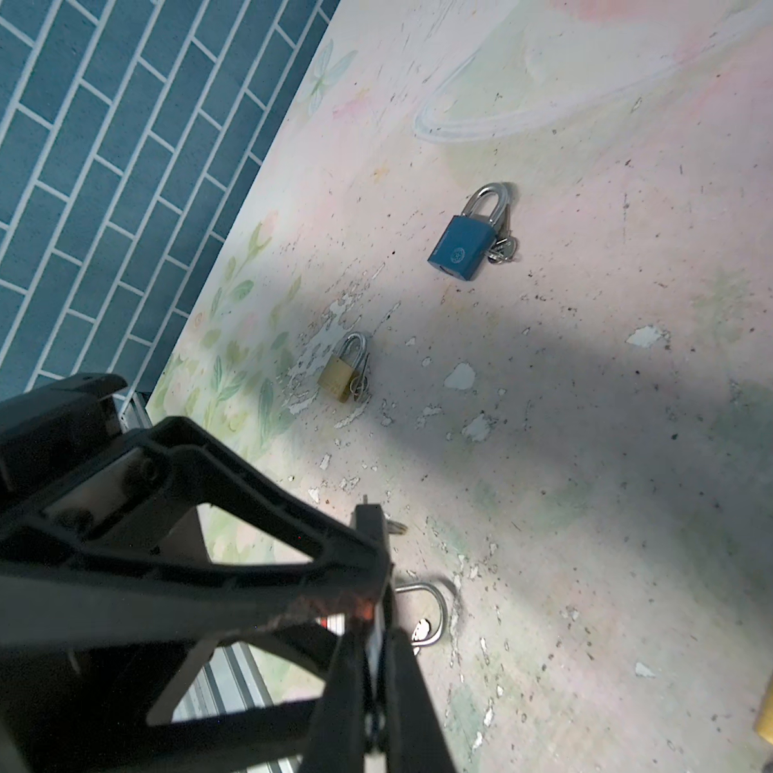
Along the approach vector, what's the offset from the TCP to the small brass padlock seen at 343,379? A rough figure will do. Tell me briefly.
Something like 25 centimeters.

how far forward along the tool axis is the blue padlock seen at 468,237 relative to the finger tips
A rough figure will do. Tell me briefly.
Approx. 24 centimeters.

Is the gripper to the left of the small brass padlock seen at 343,379 in the image?
No

Please state the horizontal and vertical adjustment that aligns the gripper's axis with the blue padlock seen at 468,237. A rough figure will do. Answer in a sentence.
Move 7 centimeters right and 5 centimeters up to align with the blue padlock seen at 468,237.

